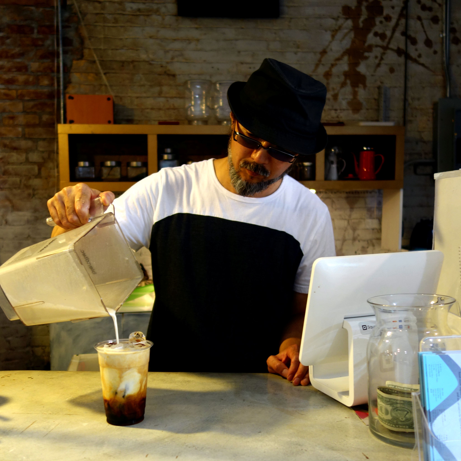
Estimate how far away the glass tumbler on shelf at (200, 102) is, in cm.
325.8
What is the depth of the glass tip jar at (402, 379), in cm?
93.2
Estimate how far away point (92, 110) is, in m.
3.152
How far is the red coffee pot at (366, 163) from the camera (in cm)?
325.8
